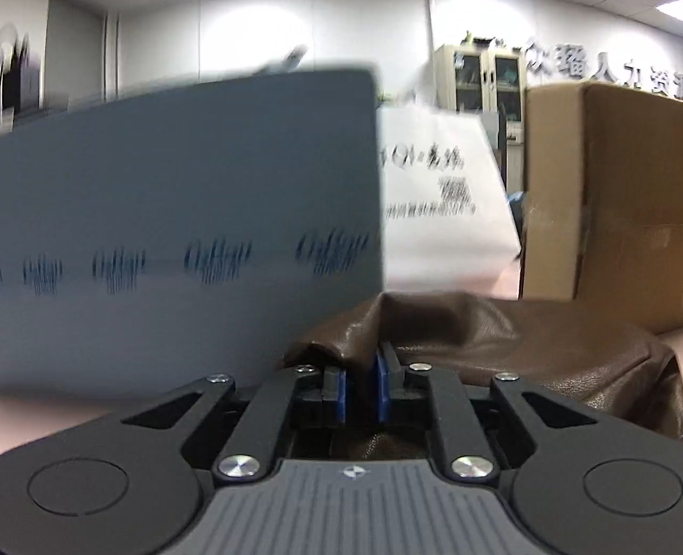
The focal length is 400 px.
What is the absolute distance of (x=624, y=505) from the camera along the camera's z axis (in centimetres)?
4.3

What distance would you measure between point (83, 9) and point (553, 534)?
14.988 feet

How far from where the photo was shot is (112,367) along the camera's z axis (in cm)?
31.7

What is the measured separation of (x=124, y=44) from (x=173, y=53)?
2.229ft

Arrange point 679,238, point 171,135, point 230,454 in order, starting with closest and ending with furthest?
point 230,454 → point 171,135 → point 679,238

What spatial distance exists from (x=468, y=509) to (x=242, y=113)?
0.892 feet

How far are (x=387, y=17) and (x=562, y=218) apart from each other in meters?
4.030

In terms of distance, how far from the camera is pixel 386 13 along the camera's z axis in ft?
11.210

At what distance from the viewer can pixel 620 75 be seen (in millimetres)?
3498

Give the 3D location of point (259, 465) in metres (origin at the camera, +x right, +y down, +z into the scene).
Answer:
(-0.015, 0.033, 0.063)

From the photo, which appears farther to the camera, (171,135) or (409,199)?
(409,199)

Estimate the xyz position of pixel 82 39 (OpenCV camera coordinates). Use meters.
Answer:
(-2.613, -2.303, 2.785)

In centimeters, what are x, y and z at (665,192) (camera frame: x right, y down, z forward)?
(34.0, -8.5, 30.9)

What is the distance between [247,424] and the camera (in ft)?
0.251

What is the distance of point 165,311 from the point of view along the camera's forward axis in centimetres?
30.2

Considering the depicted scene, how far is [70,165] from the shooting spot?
257 millimetres

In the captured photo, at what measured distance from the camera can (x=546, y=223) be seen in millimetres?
388

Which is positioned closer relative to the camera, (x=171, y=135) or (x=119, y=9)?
(x=171, y=135)

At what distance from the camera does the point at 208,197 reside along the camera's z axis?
276 mm

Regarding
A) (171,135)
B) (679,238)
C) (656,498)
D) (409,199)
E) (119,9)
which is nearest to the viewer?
(656,498)

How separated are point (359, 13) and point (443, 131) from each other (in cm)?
373.7

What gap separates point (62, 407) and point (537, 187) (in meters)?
0.560

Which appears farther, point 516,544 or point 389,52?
point 389,52
